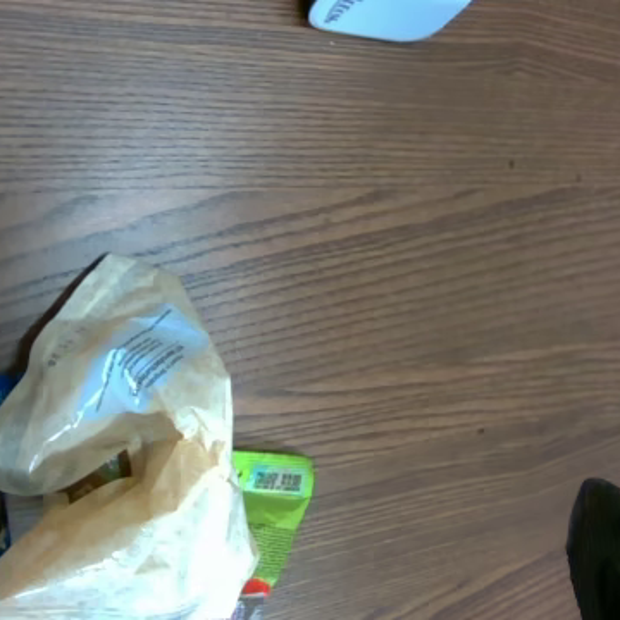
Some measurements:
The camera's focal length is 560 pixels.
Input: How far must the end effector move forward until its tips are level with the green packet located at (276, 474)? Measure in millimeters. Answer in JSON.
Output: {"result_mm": 186}
